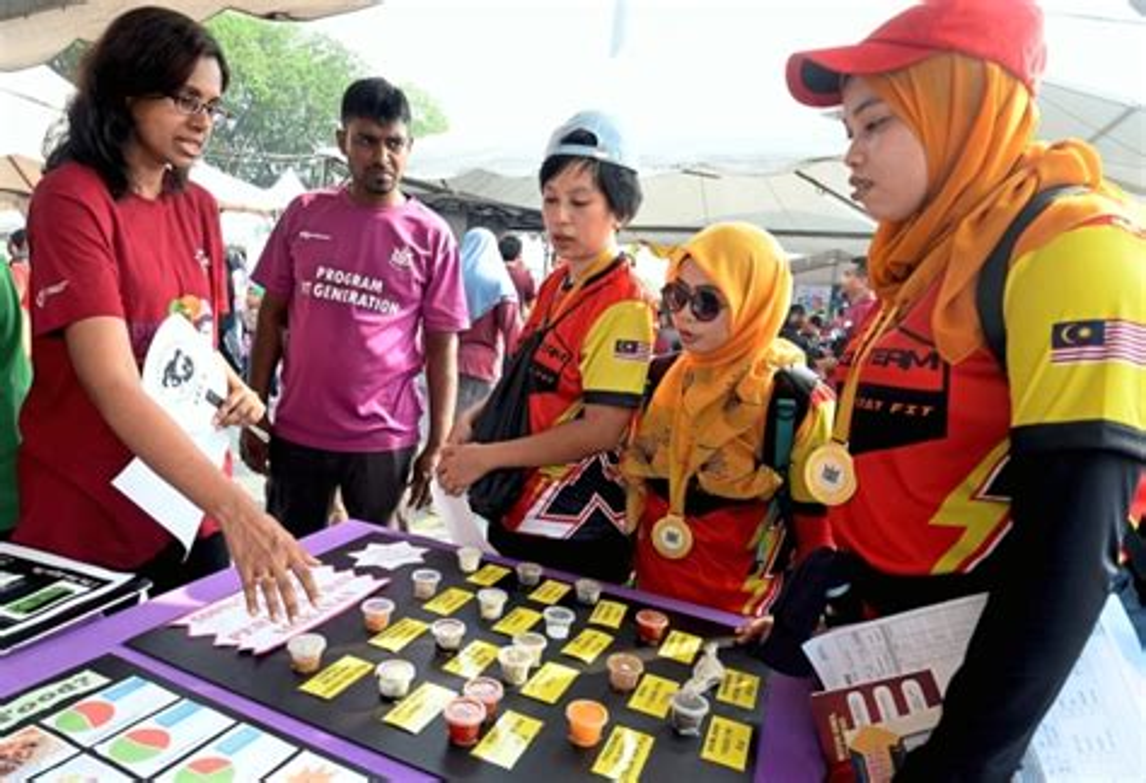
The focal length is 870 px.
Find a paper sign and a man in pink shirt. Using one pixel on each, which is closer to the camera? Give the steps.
Paper sign: at (189, 409), depth ≈ 147.1 cm
Man in pink shirt: at (356, 329), depth ≈ 209.0 cm
Comparison: 147.1 < 209.0
Answer: paper sign
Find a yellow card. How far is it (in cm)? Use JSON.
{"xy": [508, 738], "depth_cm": 105.2}
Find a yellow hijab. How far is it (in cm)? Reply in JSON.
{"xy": [973, 187], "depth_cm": 104.6}
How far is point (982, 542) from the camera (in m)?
1.003
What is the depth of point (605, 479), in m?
1.692
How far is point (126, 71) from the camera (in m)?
1.412
